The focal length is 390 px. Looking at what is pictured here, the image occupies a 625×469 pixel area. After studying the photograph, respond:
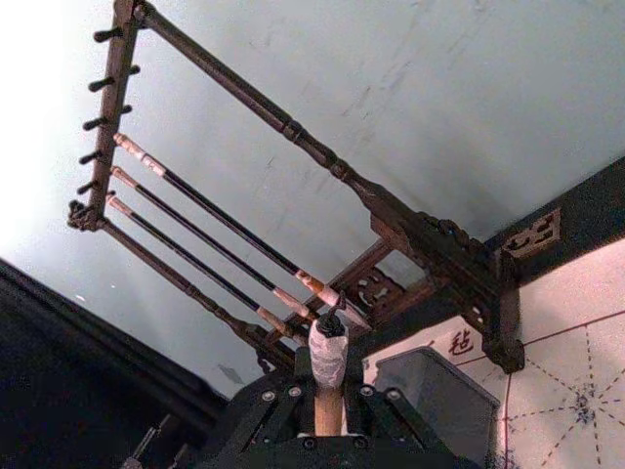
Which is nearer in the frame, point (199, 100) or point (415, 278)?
point (199, 100)

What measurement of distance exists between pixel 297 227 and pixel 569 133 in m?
0.293

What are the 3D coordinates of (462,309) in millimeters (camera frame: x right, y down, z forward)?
(98, 48, 246)

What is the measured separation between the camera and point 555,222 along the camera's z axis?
295mm

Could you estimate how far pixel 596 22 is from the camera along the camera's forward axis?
0.806ft

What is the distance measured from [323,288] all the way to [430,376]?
0.125m

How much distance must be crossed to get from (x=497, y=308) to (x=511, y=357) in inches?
1.35

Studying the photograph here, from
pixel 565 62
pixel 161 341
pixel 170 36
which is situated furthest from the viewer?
pixel 161 341

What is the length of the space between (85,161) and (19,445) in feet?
2.668

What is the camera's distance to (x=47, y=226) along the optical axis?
74.7 centimetres

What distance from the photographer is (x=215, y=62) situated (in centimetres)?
24.6

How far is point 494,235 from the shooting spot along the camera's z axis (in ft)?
1.230

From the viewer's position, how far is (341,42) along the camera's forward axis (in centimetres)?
31.4

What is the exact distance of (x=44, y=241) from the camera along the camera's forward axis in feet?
2.616

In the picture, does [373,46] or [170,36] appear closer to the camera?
[170,36]

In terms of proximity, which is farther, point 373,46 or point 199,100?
point 199,100

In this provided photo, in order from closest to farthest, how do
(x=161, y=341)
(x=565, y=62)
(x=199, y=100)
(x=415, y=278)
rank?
(x=565, y=62), (x=199, y=100), (x=415, y=278), (x=161, y=341)

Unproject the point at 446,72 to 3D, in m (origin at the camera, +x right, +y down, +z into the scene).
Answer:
(0.107, -0.126, 0.298)

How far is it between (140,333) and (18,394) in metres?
0.273

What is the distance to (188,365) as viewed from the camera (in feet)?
3.124

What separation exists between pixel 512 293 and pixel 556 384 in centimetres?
7.9

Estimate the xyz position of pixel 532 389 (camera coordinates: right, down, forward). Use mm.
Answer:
(128, 89, 219)

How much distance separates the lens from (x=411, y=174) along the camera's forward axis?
0.369 metres
